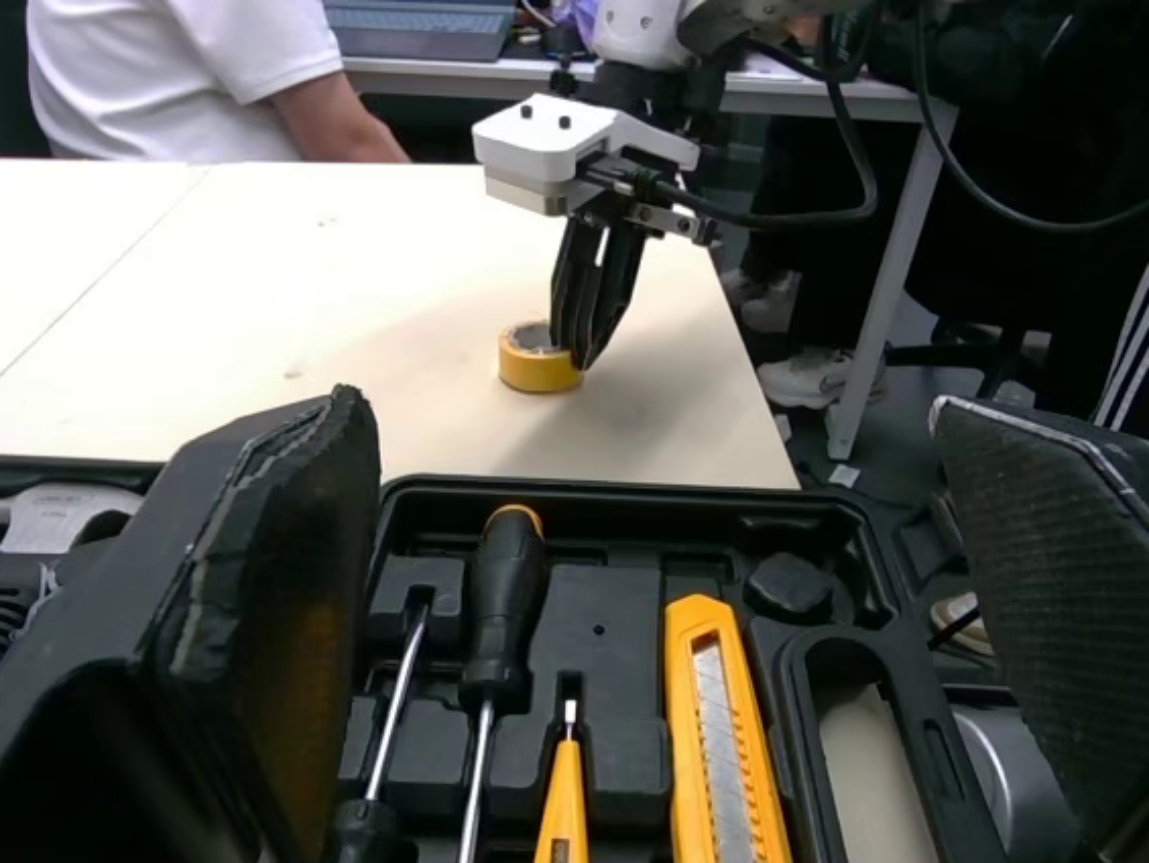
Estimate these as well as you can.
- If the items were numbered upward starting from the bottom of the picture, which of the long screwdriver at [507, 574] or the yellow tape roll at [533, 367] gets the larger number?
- the yellow tape roll
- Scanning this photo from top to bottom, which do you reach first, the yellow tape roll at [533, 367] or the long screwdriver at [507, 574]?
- the yellow tape roll
